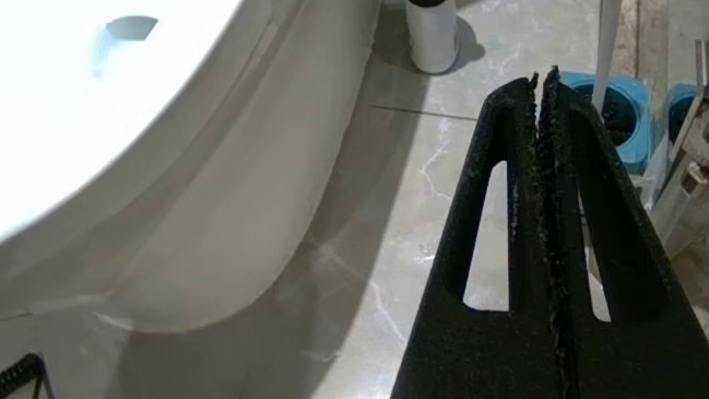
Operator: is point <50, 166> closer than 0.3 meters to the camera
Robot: No
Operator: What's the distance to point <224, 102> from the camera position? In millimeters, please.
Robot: It's 495 millimeters away.
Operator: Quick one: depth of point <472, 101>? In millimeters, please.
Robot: 869 millimeters.
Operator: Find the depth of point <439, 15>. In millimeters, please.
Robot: The camera is 811 millimeters from point <439, 15>.
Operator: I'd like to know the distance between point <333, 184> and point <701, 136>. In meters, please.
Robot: 0.473 meters or so.
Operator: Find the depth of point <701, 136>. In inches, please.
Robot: I'd estimate 17.8 inches.
